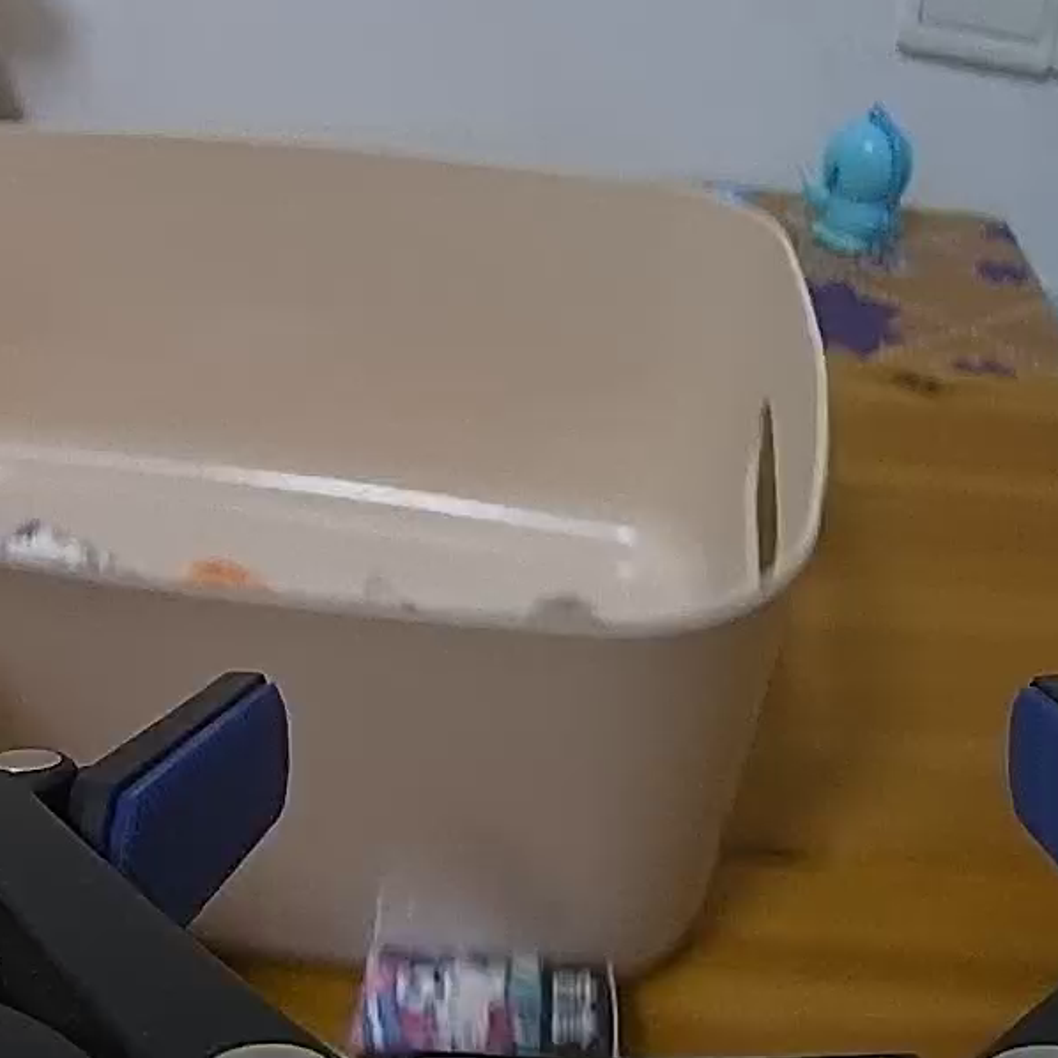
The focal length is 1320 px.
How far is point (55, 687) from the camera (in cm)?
20.6
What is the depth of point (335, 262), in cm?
38.5
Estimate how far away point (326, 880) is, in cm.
23.5
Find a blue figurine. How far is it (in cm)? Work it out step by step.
Position in the image: (862, 183)
Opposite edges: (840, 254), (876, 106)
Apparent span = √((876 - 840)² + (254 - 106)²) = 152 px
Physical span ≈ 7.6 cm
Distance from the camera = focal length · physical span / apparent span = 1320 · 7.6 / 152 = 66.0 cm
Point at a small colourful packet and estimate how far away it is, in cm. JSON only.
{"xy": [482, 1000], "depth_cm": 23.9}
